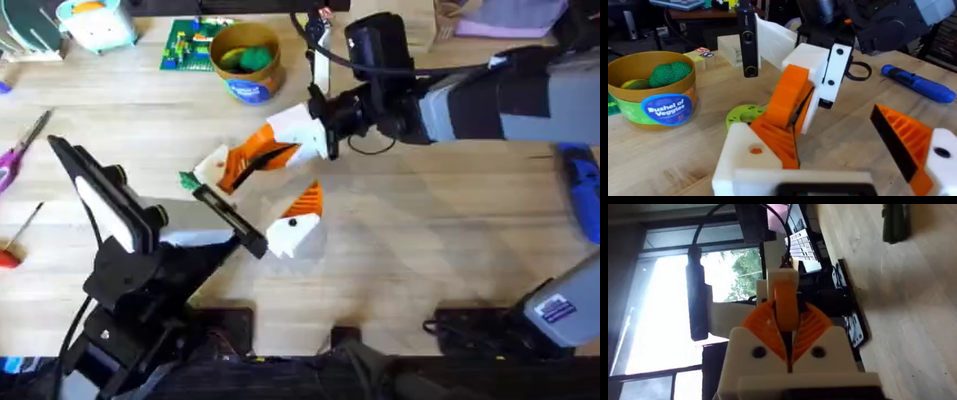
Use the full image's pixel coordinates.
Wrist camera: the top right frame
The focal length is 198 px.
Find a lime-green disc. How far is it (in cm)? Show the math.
Position in the image: (744, 115)
Edge pixels: (725, 120), (765, 107)
Size in the image = √((765 − 725)² + (120 − 107)²) = 42 px
Real size ≈ 8.8 cm
Distance = focal length × real size / size in the image = 198 × 8.8 / 42 = 41.5 cm
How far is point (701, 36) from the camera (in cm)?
148.5
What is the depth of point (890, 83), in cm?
63.8
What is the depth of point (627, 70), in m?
0.380
